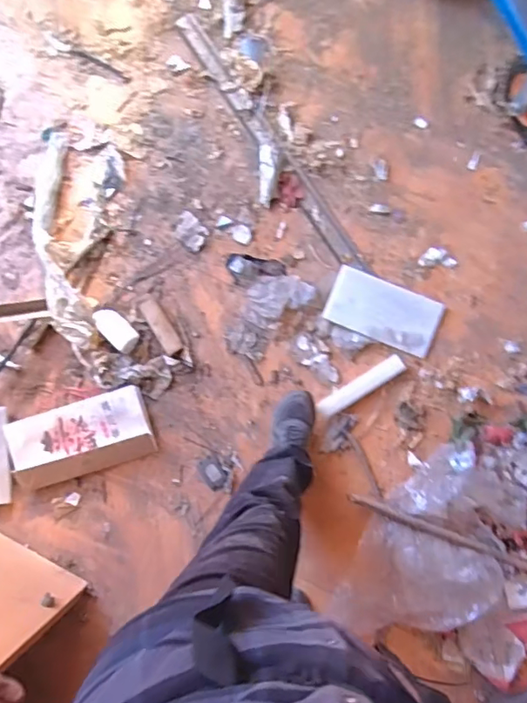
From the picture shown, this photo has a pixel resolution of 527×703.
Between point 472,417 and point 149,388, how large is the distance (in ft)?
2.631

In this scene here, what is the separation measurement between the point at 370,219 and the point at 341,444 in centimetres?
58.1

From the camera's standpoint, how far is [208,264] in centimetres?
141.9

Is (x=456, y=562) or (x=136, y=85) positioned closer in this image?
(x=456, y=562)

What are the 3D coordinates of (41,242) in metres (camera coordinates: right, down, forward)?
(-0.571, -0.277, 1.397)

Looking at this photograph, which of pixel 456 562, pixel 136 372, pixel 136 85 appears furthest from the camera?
pixel 136 85

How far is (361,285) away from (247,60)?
69.1cm

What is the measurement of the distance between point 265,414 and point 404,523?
1.403 feet

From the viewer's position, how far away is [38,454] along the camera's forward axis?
1334 millimetres

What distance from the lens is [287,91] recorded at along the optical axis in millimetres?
1462

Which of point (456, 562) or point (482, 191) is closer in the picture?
point (456, 562)

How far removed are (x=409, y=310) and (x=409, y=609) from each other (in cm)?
71.4

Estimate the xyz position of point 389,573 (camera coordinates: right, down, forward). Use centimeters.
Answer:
(29.9, 52.5, 122.7)

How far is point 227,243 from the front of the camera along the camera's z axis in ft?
4.652

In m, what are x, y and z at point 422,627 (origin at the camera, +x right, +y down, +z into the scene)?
(0.372, 0.646, 1.204)

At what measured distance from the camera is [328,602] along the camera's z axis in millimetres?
1212

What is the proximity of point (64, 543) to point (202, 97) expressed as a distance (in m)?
1.233

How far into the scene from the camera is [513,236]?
1346 millimetres

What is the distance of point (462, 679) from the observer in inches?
47.41

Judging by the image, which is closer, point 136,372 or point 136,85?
point 136,372

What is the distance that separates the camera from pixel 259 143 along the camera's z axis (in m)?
1.437

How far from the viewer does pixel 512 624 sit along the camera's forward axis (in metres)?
1.217

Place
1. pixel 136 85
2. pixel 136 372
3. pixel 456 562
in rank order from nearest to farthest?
pixel 456 562, pixel 136 372, pixel 136 85
